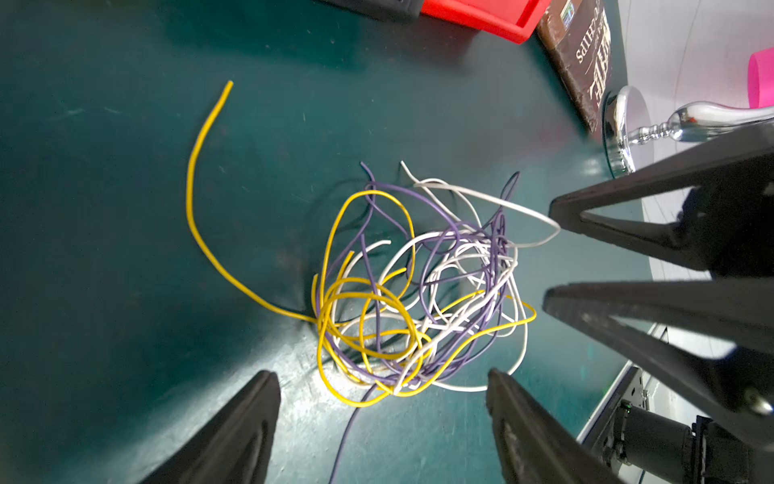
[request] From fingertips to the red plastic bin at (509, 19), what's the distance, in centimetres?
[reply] Approximately 23.9 cm.
